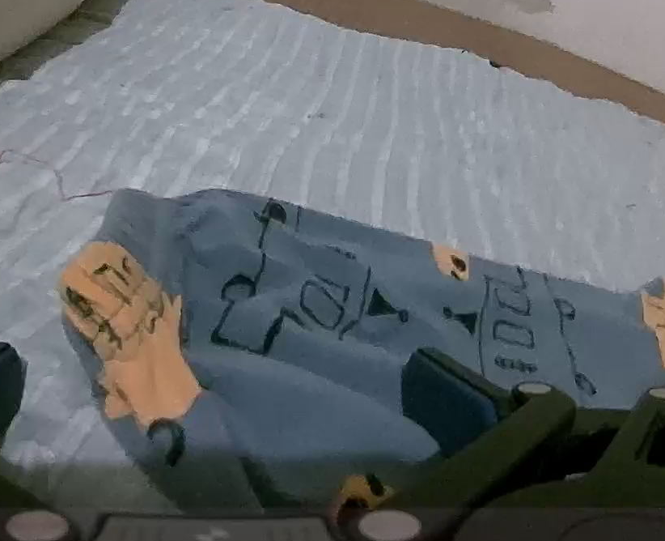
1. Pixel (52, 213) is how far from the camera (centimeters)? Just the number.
22.1
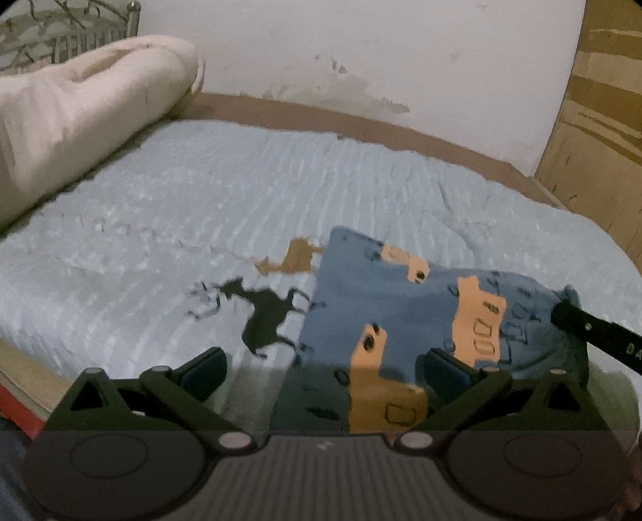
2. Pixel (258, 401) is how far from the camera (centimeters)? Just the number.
14.3
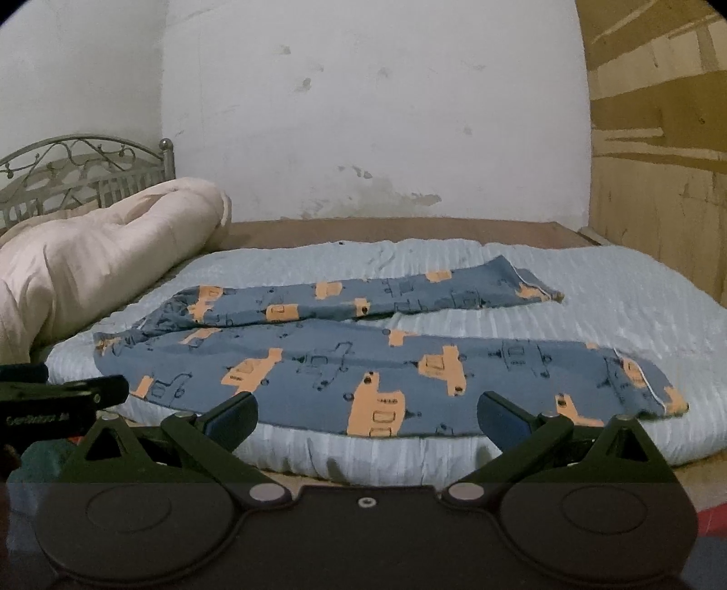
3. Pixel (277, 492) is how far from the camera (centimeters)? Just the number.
5.4
